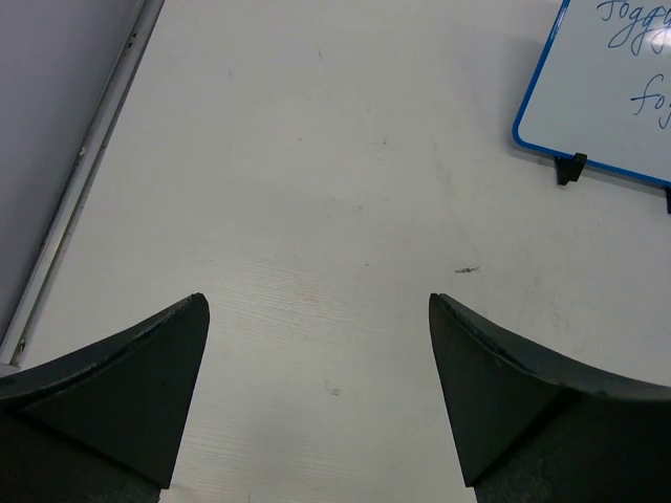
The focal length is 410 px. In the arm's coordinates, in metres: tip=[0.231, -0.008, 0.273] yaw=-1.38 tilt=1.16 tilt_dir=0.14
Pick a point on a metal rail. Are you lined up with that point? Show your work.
Metal rail: pixel (79, 178)
Spot straight below the gripper: (297, 345)
Error right in the image ~ -0.232 m
Error up in the image ~ 0.164 m
Image right, in the arm's axes = (cos(yaw), sin(yaw)) = (cos(-1.38), sin(-1.38)) = (0.190, -0.982)
Image up, in the arm's axes = (-sin(yaw), cos(yaw)) = (0.982, 0.190)
Move = error right * image right + error up * image up = -0.232 * (0.190, -0.982) + 0.164 * (0.982, 0.190) = (0.117, 0.259) m
New position = tip + move = (0.231, -0.008) + (0.117, 0.259) = (0.348, 0.251) m
Length of the move = sqrt(0.117**2 + 0.259**2) = 0.284 m
Lined up (within 0.02 m)? 0.284 >= 0.02, so no
